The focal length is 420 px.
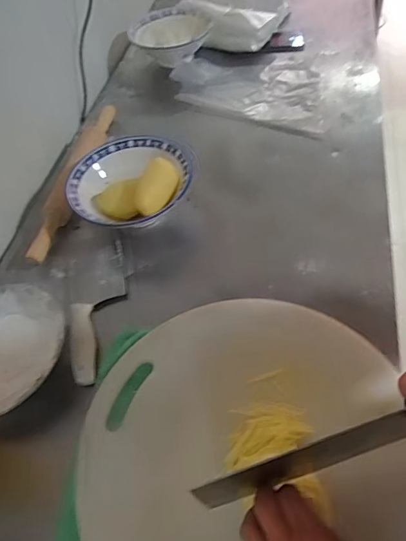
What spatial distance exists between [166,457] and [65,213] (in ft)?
1.450

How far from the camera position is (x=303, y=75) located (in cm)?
87.6

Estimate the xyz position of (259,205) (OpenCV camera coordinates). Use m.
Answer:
(0.093, -0.107, 0.688)

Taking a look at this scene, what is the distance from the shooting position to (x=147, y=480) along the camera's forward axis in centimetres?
42.4

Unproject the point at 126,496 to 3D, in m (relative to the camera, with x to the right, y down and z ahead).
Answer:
(-0.076, 0.224, 0.411)

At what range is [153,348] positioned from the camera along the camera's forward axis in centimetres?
52.9

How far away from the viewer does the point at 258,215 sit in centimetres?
67.8

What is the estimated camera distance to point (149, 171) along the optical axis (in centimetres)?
64.3

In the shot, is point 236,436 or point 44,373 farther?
point 44,373

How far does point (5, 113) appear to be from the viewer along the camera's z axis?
109.2 cm

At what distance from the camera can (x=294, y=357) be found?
50.6cm

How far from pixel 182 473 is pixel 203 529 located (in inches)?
2.15

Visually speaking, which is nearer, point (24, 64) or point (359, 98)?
point (359, 98)

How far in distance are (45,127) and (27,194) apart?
220 millimetres

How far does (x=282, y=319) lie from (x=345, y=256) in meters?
0.153

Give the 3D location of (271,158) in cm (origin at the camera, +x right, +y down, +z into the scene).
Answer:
(12.2, -19.9, 73.8)

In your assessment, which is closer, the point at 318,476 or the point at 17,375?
the point at 318,476

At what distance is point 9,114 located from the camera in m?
1.091

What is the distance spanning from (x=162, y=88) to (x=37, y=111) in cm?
37.5

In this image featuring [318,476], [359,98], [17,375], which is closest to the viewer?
[318,476]

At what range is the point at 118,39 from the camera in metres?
0.931

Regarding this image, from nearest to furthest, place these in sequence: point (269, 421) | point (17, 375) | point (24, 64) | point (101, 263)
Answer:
point (269, 421), point (17, 375), point (101, 263), point (24, 64)

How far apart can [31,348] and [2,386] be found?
2.22 inches
